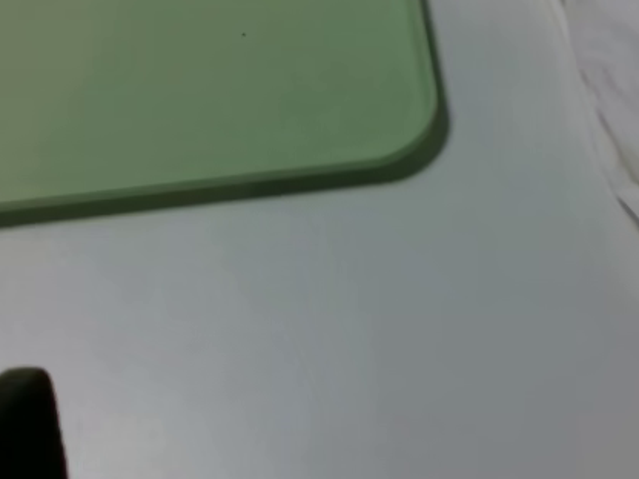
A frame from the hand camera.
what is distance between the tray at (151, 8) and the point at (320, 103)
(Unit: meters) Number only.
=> 0.074
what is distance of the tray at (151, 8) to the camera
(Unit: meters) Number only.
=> 0.333
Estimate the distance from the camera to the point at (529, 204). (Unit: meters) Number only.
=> 0.287
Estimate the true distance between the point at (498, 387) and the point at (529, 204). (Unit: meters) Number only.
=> 0.060
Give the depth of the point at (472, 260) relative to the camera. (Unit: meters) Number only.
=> 0.281
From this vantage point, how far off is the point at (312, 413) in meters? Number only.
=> 0.265
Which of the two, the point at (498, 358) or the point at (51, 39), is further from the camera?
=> point at (51, 39)
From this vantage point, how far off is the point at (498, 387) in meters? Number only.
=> 0.262
